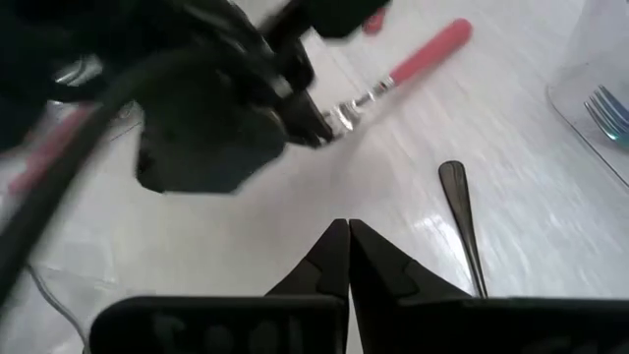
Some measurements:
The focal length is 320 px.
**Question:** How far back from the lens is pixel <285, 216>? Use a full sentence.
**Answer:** The photo places pixel <285, 216> at a depth of 26.9 centimeters.

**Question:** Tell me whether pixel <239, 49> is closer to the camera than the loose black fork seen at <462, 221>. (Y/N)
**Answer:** Y.

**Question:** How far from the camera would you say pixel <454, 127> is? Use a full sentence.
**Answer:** The depth of pixel <454, 127> is 26.3 centimeters.

